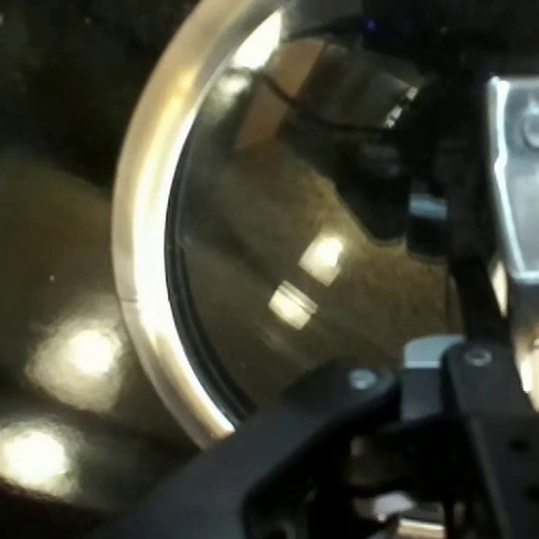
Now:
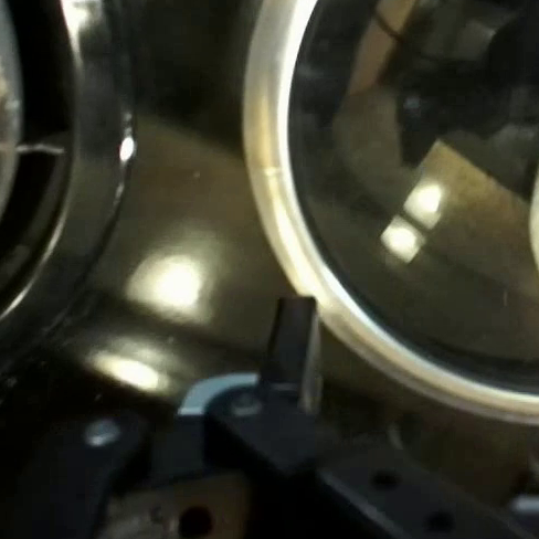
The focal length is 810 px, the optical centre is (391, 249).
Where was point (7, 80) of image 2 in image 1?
out of view
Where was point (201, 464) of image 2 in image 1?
on the gripper
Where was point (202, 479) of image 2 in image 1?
on the gripper
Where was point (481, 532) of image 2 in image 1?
on the gripper
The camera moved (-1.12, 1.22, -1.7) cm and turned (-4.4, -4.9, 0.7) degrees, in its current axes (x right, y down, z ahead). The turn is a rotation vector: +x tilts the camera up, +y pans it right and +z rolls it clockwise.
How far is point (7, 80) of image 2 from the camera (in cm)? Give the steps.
Same point in image 1: out of view, so can't triangulate
Depth by eye ≈ 18.9 cm
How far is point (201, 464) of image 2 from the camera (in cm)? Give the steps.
Same point in image 1: it moves with the camera, so can't triangulate
Depth by eye ≈ 11.1 cm
